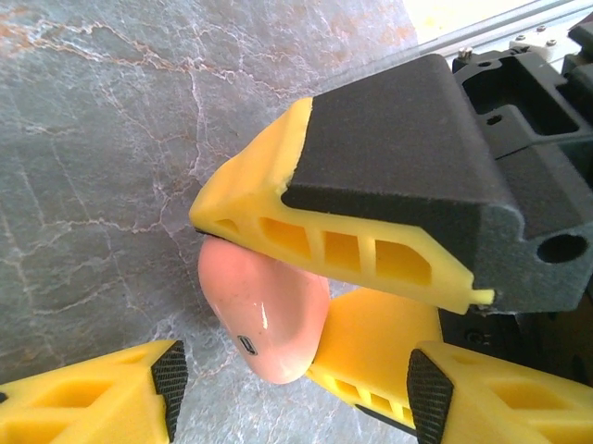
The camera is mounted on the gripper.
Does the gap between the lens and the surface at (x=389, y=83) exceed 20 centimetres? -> No.
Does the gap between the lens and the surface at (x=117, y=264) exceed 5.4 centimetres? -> Yes.
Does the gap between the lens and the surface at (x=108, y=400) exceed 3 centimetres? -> Yes.
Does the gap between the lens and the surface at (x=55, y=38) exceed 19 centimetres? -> No.
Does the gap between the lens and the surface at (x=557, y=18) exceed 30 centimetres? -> Yes.
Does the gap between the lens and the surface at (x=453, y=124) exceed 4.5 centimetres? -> Yes.
